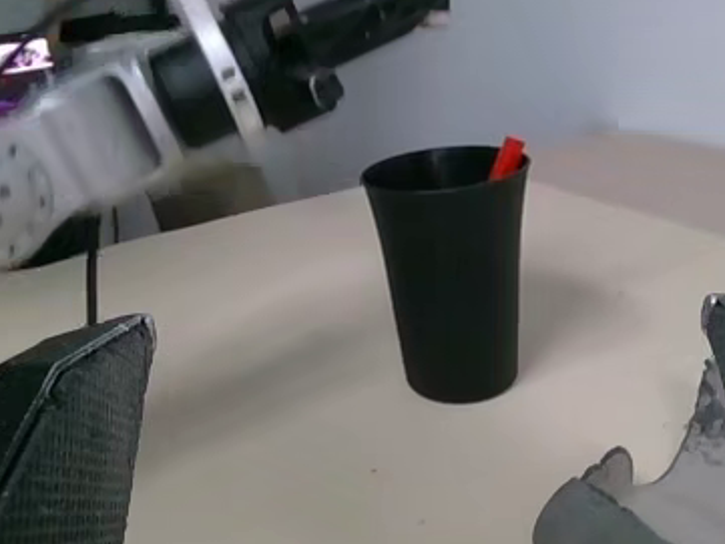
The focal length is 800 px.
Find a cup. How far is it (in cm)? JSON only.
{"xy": [456, 261], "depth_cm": 36.6}
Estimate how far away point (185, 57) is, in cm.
32.0
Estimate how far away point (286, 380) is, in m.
0.443
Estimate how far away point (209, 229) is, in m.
0.764
